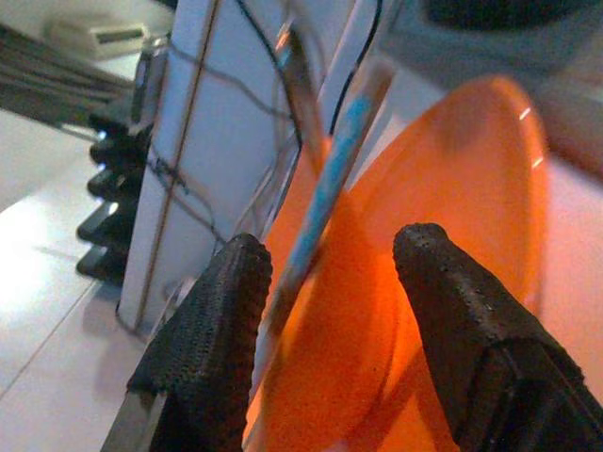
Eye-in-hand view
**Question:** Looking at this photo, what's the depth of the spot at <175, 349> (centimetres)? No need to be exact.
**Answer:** 6 centimetres

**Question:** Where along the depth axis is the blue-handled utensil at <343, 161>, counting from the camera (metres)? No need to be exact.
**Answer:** 0.10 metres

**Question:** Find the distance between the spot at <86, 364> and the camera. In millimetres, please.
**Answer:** 665 millimetres

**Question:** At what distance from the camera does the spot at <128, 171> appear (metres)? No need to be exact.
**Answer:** 0.61 metres

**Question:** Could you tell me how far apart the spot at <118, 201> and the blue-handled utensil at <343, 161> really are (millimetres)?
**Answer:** 653 millimetres

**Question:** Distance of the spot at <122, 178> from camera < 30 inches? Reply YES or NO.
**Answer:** YES

